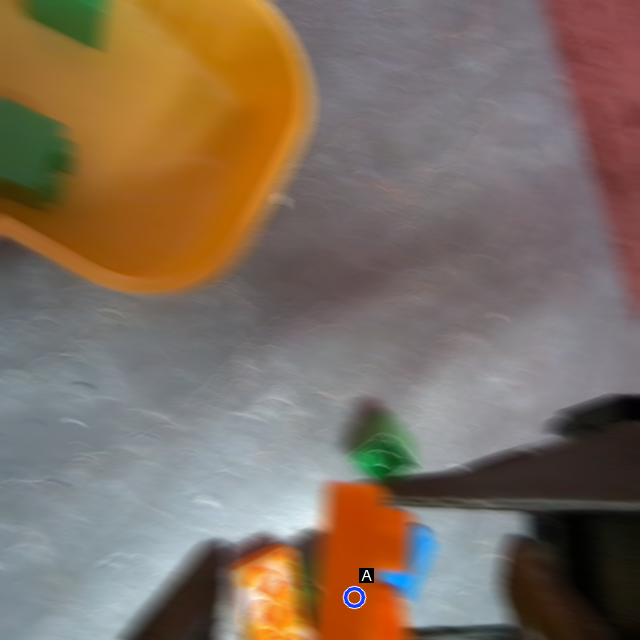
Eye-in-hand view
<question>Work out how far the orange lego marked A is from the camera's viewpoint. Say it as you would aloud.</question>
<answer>Eight centimetres</answer>
